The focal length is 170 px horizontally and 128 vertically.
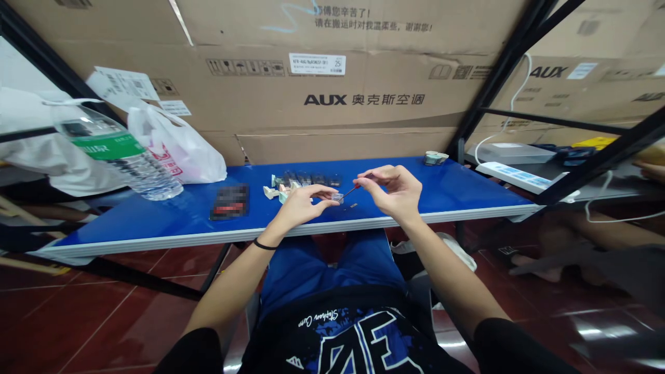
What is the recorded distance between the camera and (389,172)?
9.52 inches

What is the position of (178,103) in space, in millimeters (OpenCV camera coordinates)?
(-459, -326, 478)

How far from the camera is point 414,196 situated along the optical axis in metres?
0.251

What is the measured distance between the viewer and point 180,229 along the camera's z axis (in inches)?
20.80

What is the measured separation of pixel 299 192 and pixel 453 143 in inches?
28.53

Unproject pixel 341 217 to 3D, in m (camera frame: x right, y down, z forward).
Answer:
(0.012, 0.098, 0.419)

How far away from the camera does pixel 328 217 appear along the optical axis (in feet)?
1.346

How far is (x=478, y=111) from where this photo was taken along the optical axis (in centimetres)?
59.1

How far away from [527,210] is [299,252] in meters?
0.679

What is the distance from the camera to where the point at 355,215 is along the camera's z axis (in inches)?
17.04

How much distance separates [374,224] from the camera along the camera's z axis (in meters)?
0.390

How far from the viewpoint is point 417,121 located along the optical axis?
0.627 m

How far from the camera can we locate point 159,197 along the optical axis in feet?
1.578

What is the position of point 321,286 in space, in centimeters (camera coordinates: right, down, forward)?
(-4.1, 33.7, 43.3)

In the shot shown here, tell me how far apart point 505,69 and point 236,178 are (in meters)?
0.954

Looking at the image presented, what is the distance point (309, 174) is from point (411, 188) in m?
0.337
